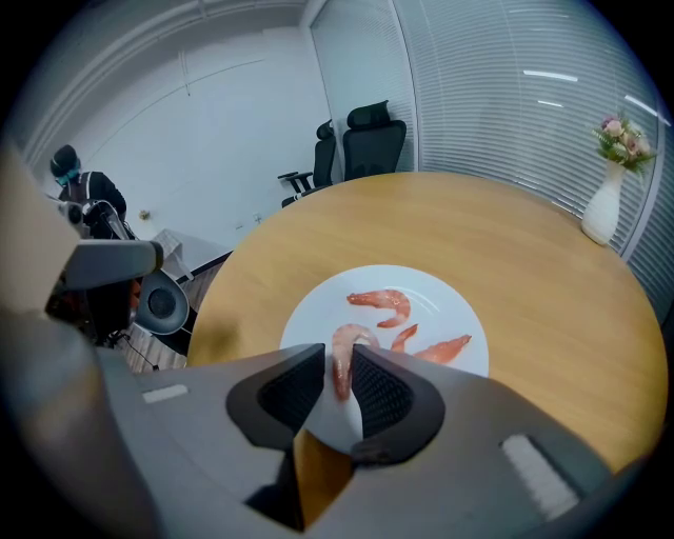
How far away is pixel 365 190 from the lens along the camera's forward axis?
1.437 ft

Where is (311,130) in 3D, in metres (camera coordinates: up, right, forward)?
(1.464, -0.302, 1.380)

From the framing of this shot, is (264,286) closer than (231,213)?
Yes

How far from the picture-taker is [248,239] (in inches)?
12.37

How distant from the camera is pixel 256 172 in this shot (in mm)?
1436

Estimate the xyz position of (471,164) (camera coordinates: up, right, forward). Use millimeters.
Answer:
(460, 596, 519)

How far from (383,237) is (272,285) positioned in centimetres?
16.6

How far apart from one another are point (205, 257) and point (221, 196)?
31.32 inches

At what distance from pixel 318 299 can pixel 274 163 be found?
6.101ft

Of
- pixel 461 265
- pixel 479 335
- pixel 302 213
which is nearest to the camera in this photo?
pixel 479 335

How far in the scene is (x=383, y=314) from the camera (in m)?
0.125

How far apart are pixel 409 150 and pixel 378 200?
0.753 metres

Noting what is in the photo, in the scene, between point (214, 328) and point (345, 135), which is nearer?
point (214, 328)

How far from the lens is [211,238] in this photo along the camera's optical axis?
61.90 inches

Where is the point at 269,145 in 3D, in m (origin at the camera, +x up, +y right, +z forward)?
(1.253, -0.730, 1.335)

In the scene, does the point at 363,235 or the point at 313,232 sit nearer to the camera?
the point at 363,235

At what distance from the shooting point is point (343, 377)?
100 millimetres

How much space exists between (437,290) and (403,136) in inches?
38.19

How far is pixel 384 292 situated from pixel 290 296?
9.9cm

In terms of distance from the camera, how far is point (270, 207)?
5.585ft

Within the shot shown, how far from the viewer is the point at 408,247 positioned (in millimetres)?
196

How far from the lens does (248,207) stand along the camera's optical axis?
159.8cm

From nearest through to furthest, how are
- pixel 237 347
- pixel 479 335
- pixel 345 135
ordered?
pixel 479 335 → pixel 237 347 → pixel 345 135
